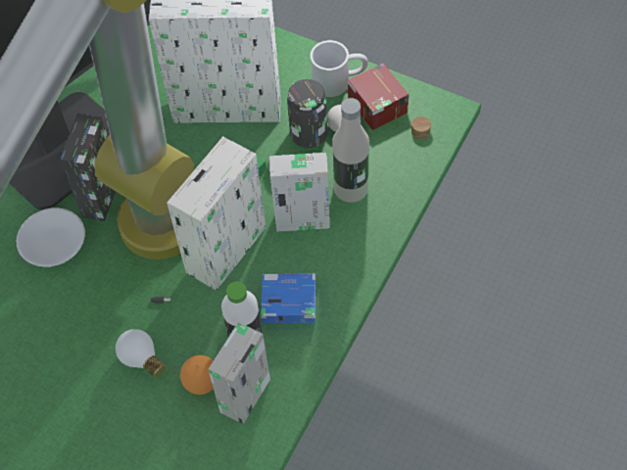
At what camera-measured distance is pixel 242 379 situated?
155.7cm

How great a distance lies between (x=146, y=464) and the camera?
1632mm

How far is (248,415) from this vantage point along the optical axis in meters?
1.67

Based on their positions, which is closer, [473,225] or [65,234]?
[65,234]

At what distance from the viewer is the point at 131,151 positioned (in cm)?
160.4

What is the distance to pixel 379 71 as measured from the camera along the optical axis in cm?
194.0

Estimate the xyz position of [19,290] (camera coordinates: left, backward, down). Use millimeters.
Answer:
(490, -1795, 92)

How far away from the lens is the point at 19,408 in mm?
1686

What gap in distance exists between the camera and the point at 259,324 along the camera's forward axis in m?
1.68

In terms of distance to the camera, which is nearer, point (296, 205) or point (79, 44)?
point (79, 44)

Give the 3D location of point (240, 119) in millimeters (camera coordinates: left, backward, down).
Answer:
(132, -1954, -209)

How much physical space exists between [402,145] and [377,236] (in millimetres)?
195

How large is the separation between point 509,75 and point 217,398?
1849 mm

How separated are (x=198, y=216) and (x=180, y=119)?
406mm

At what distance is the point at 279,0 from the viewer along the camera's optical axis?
3348mm

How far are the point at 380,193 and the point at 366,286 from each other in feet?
0.61
